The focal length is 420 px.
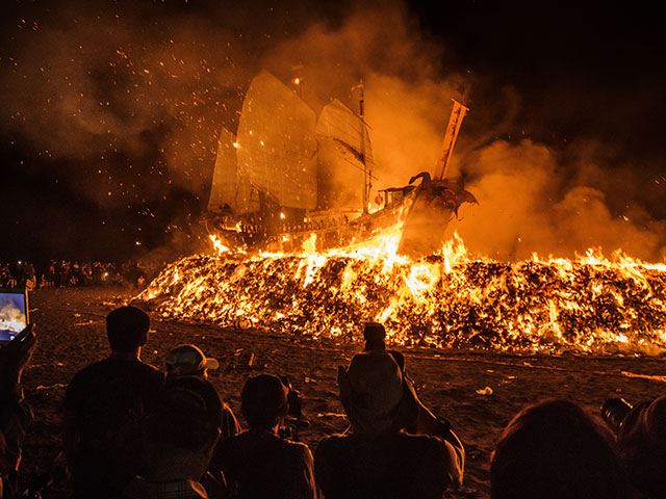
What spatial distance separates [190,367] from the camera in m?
2.83

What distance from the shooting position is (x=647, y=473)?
1450 mm

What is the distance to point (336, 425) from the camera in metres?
5.98

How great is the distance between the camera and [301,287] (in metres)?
19.4

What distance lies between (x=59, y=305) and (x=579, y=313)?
76.0 ft

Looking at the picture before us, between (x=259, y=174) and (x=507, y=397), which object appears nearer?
(x=507, y=397)

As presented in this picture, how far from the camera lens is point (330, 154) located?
133 ft

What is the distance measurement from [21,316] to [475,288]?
1476 centimetres

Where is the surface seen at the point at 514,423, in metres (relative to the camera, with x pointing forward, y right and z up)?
(1.38, 0.59, -0.57)

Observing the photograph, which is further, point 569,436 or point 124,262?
point 124,262

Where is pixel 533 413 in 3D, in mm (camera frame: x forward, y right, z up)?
(1329, 632, -517)

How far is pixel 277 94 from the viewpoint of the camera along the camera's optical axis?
132 ft

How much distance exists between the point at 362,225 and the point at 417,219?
3.70 m

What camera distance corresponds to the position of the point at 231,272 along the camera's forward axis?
23.5 metres

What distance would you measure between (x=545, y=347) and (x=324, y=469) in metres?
12.8

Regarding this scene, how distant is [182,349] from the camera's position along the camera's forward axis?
2.93m

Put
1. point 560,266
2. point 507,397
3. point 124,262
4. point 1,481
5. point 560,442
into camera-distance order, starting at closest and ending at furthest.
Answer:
point 560,442, point 1,481, point 507,397, point 560,266, point 124,262

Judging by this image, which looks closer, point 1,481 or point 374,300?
point 1,481

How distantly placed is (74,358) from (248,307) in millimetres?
9457

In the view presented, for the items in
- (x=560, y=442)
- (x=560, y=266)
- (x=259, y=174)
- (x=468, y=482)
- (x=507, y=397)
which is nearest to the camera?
(x=560, y=442)

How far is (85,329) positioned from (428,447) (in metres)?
15.3

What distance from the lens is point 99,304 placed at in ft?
72.8

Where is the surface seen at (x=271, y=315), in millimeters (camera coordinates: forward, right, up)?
(18125, -2665, -2845)
